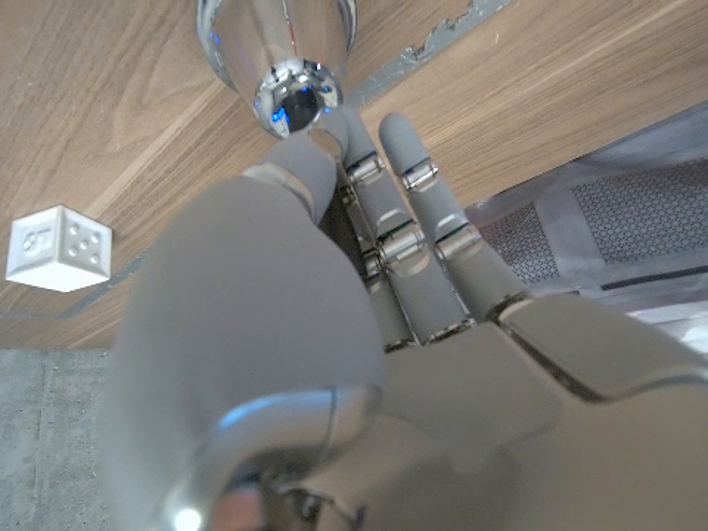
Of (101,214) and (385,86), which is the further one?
(101,214)

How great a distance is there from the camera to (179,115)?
234mm

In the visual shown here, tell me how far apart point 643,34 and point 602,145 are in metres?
0.150

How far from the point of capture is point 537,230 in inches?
14.94

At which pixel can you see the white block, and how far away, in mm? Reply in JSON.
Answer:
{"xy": [59, 247], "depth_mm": 280}

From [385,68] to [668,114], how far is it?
337 millimetres

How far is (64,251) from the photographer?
0.925 ft

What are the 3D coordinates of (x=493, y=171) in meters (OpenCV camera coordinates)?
(0.163, -0.100, 0.389)

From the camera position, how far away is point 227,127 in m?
0.252

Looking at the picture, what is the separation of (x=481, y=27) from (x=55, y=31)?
249 millimetres

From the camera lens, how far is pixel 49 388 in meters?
0.681

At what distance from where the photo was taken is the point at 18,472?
0.601 metres

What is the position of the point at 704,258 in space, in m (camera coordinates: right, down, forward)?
(0.315, -0.005, 0.300)

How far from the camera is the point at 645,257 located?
1.051 ft

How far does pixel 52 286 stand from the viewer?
30.7cm

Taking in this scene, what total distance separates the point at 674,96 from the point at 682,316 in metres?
0.202

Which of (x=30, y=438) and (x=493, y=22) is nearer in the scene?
(x=493, y=22)

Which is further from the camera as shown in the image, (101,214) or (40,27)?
(101,214)
